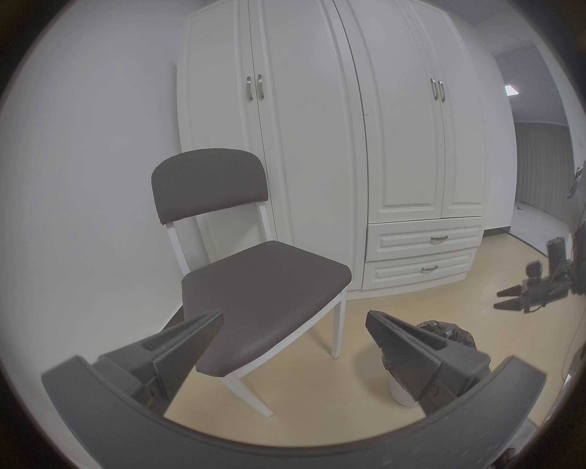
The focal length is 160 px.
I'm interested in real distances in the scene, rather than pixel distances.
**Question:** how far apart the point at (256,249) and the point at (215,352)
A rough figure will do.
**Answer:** That's roughly 384 mm.

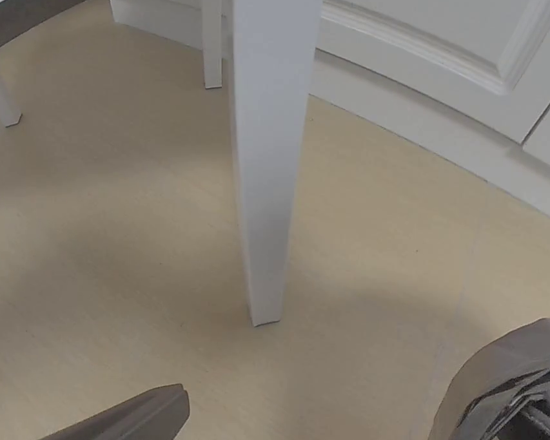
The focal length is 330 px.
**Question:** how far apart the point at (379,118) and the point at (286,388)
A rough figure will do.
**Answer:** That's roughly 380 mm.

